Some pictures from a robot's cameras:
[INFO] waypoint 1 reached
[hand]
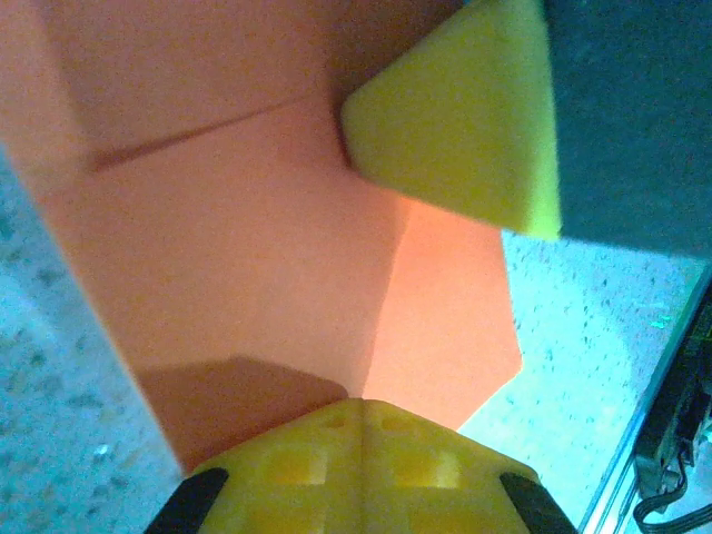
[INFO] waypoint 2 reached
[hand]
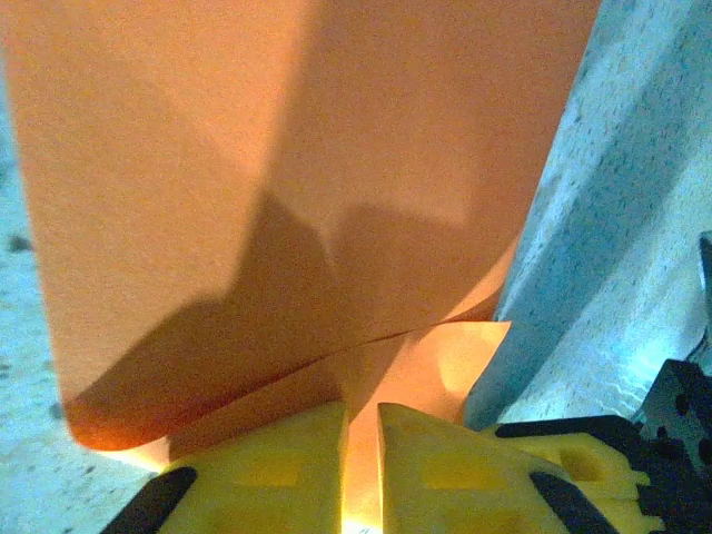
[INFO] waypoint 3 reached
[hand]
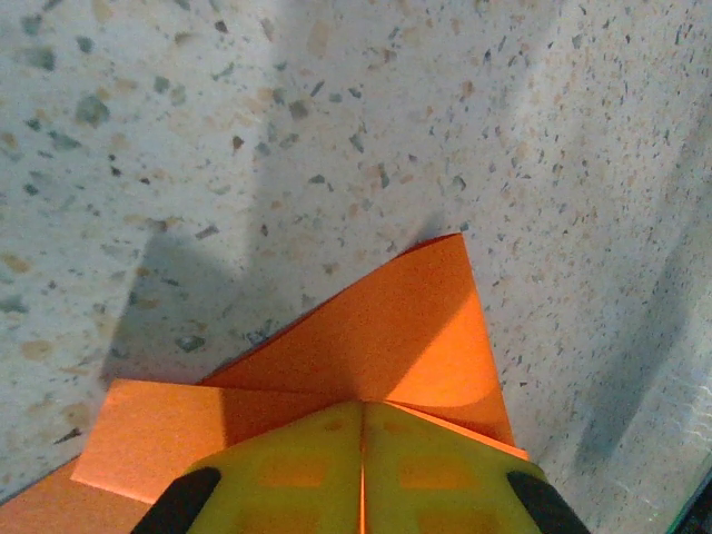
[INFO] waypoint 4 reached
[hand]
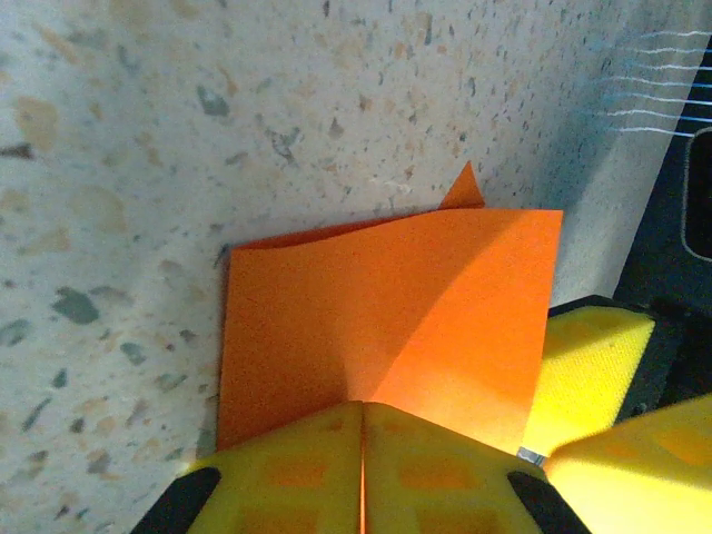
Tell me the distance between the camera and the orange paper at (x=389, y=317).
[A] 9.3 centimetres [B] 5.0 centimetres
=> [A] 9.3 centimetres
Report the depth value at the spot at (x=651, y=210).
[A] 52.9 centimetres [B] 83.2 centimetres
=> [A] 52.9 centimetres
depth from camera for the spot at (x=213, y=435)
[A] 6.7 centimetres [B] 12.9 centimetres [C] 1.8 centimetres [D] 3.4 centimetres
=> [A] 6.7 centimetres
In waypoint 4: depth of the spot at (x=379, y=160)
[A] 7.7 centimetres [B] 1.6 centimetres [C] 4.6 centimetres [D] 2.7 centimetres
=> [A] 7.7 centimetres
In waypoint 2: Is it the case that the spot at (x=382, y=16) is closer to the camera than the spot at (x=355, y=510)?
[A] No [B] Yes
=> [B] Yes
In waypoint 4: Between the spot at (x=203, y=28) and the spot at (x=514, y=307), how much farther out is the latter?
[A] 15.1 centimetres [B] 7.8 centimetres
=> [B] 7.8 centimetres
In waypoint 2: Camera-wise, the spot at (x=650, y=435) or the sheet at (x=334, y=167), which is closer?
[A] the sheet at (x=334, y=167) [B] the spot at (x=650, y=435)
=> [A] the sheet at (x=334, y=167)
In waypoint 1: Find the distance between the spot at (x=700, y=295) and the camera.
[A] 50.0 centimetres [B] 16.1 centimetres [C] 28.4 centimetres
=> [C] 28.4 centimetres
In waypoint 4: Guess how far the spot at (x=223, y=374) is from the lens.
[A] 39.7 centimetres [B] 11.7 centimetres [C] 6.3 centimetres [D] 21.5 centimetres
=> [C] 6.3 centimetres
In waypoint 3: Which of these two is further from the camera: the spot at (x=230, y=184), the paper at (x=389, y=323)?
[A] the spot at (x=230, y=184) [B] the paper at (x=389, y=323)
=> [B] the paper at (x=389, y=323)
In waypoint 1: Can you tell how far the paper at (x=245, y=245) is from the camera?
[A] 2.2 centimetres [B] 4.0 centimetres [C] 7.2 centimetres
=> [C] 7.2 centimetres
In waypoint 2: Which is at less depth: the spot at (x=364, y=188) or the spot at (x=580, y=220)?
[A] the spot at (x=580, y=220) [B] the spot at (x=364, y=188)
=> [B] the spot at (x=364, y=188)
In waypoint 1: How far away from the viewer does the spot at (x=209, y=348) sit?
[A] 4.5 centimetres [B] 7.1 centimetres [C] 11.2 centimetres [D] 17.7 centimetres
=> [B] 7.1 centimetres
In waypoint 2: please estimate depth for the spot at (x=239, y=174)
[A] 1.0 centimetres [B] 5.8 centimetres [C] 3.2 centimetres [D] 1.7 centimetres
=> [B] 5.8 centimetres
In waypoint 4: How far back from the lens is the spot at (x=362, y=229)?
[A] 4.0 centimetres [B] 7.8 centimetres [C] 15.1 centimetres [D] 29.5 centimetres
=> [B] 7.8 centimetres
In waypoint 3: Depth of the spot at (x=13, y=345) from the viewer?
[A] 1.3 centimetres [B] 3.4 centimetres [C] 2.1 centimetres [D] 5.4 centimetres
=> [D] 5.4 centimetres
